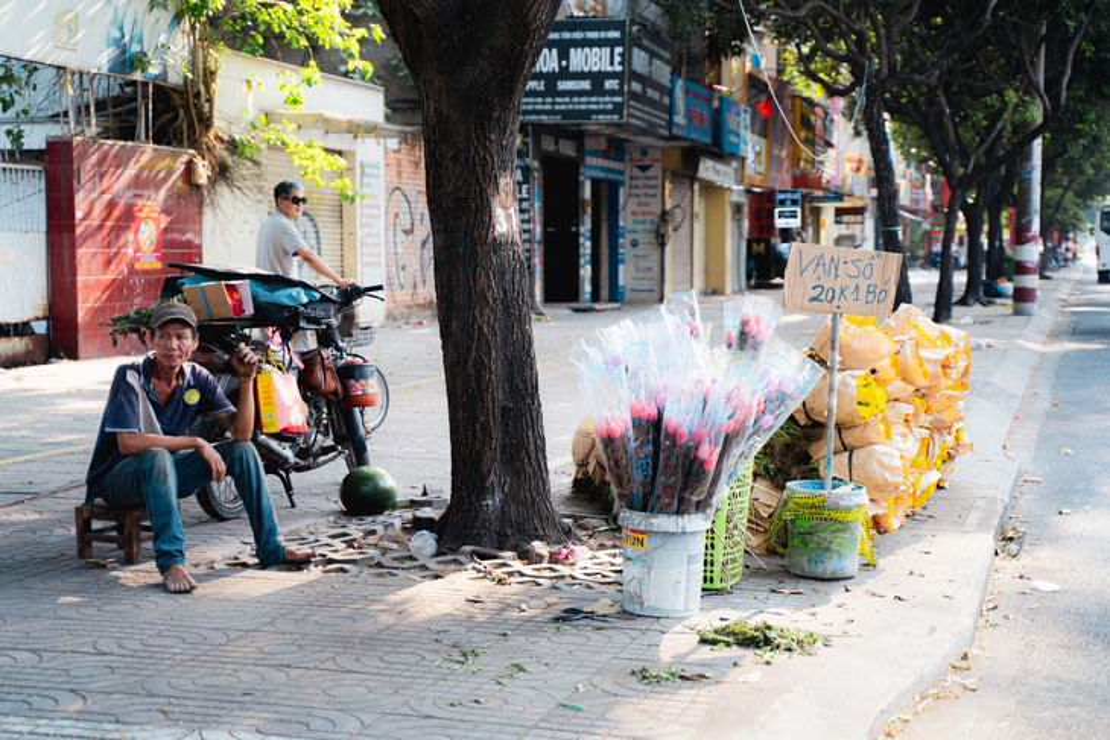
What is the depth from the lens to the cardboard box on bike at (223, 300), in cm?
702.3
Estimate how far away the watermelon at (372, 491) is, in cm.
739.8
